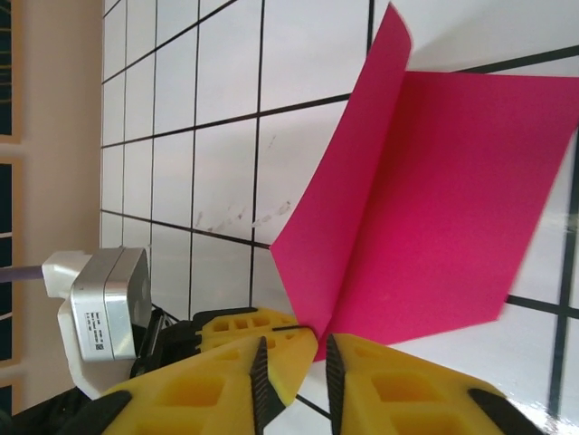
* **the folded pink paper at (434, 199) to the point at (410, 372) straight line:** 122 mm
* **which farther the point at (265, 281) vs the point at (361, 166):** the point at (265, 281)
* **estimated 3D distance, the point at (345, 305) to the point at (361, 166):** 90 mm
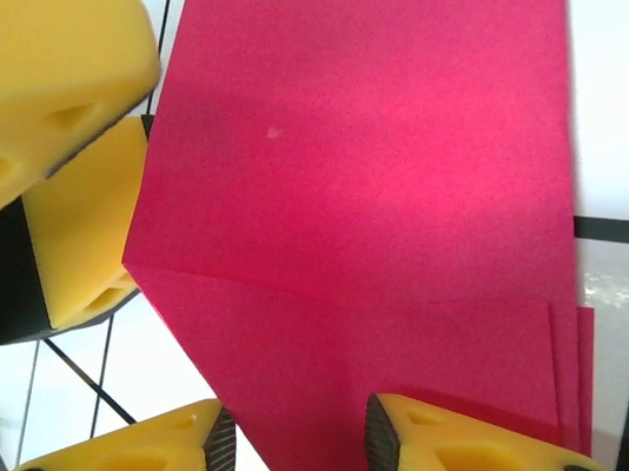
* **the paper at (385, 197) to the point at (279, 66) straight line:** 59 mm
* **which farther the point at (418, 273) vs the point at (279, 66):** the point at (279, 66)
* **estimated 3D distance, the point at (309, 199) to the point at (421, 113):** 35 mm
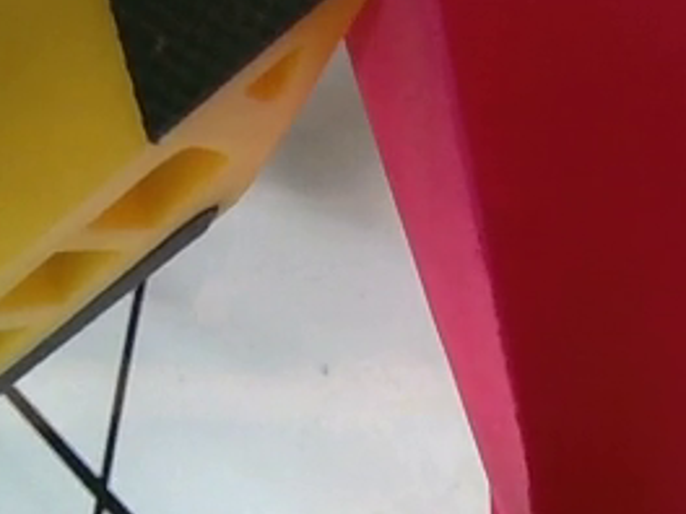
* **the point at (417, 491) to the point at (76, 424) straight line:** 100 mm
* **which farther the point at (520, 50) vs the point at (45, 388):** the point at (45, 388)
* **estimated 3D distance, the point at (42, 255) to the point at (336, 255):** 62 mm
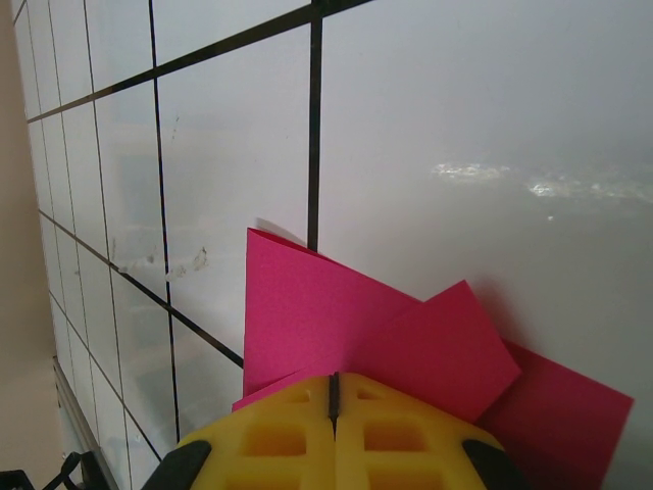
* **the point at (171, 305) to the paper at (316, 316) straight line:** 105 mm
* **which farther the point at (471, 88) vs the paper at (316, 316):** the paper at (316, 316)
* **estimated 3D distance, the point at (401, 224) to the point at (352, 90):** 30 mm
